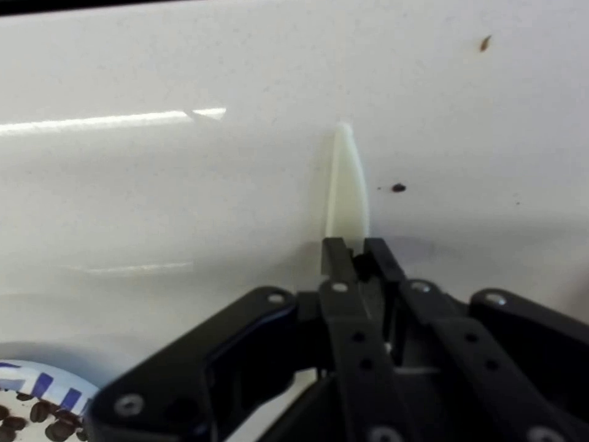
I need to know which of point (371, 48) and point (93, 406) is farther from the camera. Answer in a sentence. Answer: Looking at point (371, 48) and point (93, 406), the one further back is point (371, 48).
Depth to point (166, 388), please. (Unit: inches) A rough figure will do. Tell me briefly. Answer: The camera depth at point (166, 388) is 3 inches.
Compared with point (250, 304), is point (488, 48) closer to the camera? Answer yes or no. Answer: No
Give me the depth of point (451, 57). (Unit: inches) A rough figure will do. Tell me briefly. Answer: The z-distance from the camera to point (451, 57) is 6 inches.
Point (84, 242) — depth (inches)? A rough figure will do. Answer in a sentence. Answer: The estimated depth of point (84, 242) from the camera is 7 inches.
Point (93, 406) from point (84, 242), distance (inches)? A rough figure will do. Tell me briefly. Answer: Point (93, 406) and point (84, 242) sit about 4 inches from each other.
